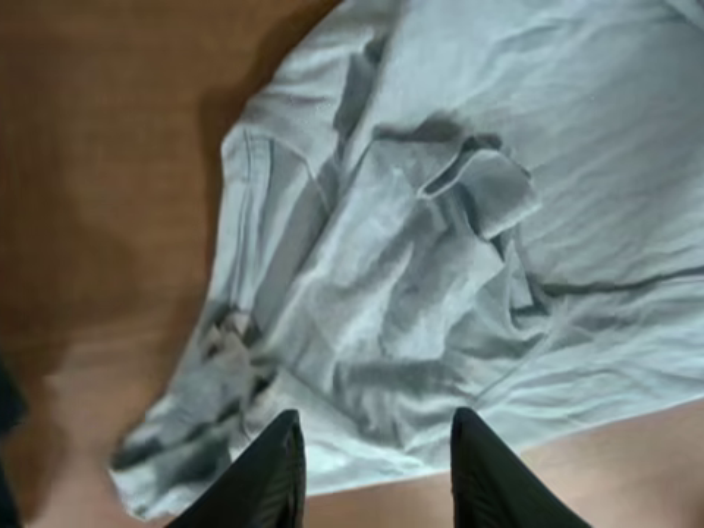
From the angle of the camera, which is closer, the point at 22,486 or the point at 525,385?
the point at 22,486

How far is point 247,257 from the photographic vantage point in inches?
9.21

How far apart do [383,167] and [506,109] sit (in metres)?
0.078

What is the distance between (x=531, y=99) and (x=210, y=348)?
8.54 inches

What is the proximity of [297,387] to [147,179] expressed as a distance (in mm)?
128

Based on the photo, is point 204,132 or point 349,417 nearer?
point 204,132

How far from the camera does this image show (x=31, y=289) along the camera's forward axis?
0.691 feet

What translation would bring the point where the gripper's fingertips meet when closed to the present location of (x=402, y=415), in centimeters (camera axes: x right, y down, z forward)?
(2.5, 5.6, 18.4)

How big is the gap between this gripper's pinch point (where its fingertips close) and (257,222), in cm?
15.5

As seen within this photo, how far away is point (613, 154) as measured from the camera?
28.4 centimetres

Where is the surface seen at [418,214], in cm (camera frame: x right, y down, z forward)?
(3.6, -2.6, 25.5)

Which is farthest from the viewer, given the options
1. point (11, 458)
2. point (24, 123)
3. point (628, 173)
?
point (628, 173)

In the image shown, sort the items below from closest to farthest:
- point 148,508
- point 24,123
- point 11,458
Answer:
point 24,123 < point 11,458 < point 148,508

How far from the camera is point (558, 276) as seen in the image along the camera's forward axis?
0.959 feet

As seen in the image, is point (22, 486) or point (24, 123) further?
point (22, 486)

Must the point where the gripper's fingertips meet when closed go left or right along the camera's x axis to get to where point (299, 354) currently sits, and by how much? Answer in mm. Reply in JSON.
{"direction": "left", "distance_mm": 32}

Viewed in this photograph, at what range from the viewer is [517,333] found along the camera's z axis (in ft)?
0.939

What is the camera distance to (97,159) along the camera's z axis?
20.6 centimetres

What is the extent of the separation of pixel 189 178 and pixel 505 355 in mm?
203

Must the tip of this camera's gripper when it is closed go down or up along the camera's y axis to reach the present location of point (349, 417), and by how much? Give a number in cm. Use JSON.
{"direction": "down", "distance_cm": 5.4}

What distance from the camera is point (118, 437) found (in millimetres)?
238

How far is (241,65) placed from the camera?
0.699 ft

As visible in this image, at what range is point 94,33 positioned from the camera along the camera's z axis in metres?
0.195

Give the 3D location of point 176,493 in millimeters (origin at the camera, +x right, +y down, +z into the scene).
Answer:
(-90, 118, 250)

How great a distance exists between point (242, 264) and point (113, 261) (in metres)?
0.056

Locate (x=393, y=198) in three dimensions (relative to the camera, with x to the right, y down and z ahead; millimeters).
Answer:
(22, -34, 249)

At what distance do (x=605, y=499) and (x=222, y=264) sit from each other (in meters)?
0.353
